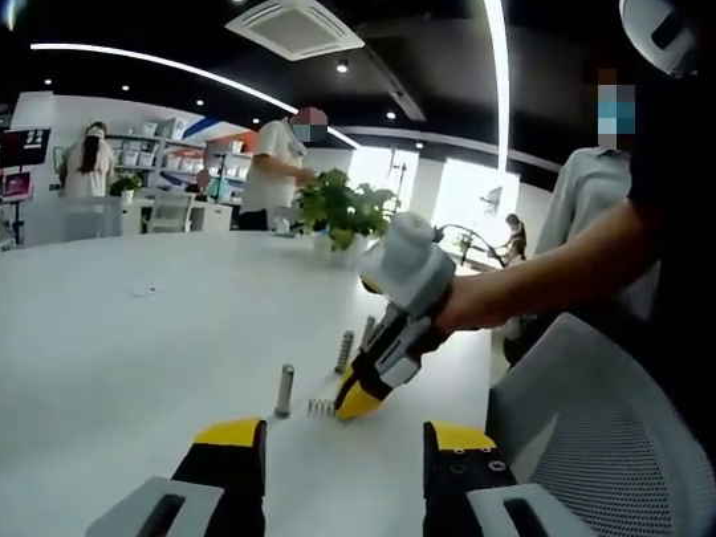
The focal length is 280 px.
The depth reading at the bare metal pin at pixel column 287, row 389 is 0.23m.
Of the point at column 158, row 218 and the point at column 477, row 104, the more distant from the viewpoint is the point at column 477, row 104.
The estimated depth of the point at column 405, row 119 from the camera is 4.70m.
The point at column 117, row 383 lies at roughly 0.19m from the camera.
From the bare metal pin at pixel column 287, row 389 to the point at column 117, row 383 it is 0.19m.
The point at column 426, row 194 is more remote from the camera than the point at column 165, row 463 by 5.05m.
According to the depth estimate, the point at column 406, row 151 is 5.30m from the camera.
